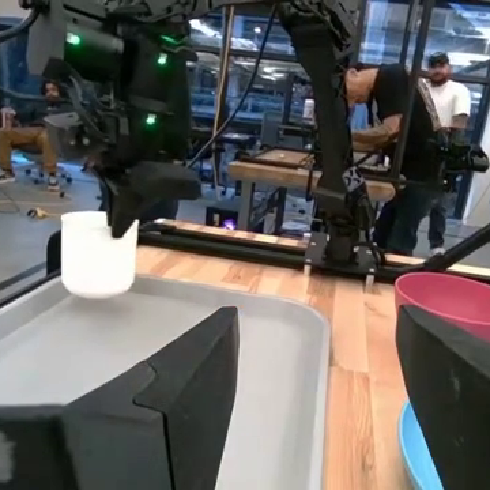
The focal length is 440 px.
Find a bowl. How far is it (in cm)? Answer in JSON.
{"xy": [462, 300], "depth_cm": 58.8}
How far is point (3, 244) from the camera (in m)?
3.12
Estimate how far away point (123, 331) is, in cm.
49.5
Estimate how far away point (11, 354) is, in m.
0.43
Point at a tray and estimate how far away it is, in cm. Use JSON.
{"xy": [51, 346], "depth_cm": 45.1}
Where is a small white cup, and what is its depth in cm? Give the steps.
Position in the image: (98, 256)
Edge pixels: (100, 211), (100, 298)
Size in pixels = 298 - 211 = 87 px
Actual size: about 10.3 cm
Depth = focal length * actual size / size in pixels = 440 * 10.3 / 87 = 52.1 cm
